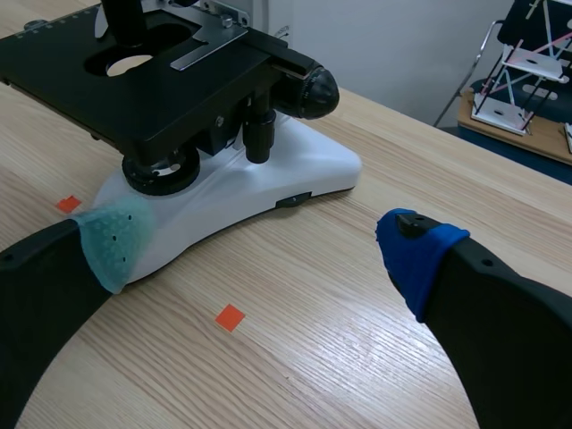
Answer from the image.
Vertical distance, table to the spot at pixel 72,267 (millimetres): 219
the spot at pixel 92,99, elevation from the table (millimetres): 188
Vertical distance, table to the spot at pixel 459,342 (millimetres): 224
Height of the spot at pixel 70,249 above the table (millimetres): 224
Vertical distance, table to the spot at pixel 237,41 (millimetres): 190
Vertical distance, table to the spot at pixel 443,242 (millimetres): 237
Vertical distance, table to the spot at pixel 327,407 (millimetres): 0
